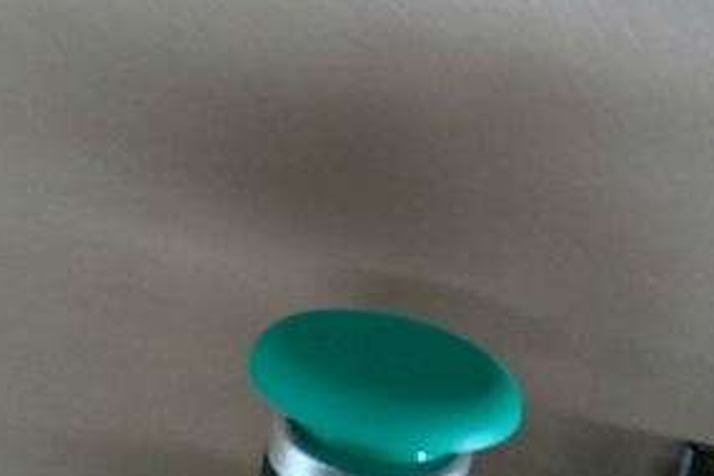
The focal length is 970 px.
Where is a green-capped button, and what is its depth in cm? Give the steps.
Pixel: (397, 392)
Edge pixels: (254, 343), (507, 438)
Span in pixels = sqrt((507 - 254)^2 + (438 - 343)^2) = 270 px
Actual span ≈ 3.9 cm
Depth = focal length * actual span / span in pixels = 970 * 3.9 / 270 = 14.0 cm
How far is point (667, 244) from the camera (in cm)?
19.6
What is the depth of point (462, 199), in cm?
19.6
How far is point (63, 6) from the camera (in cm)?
19.1
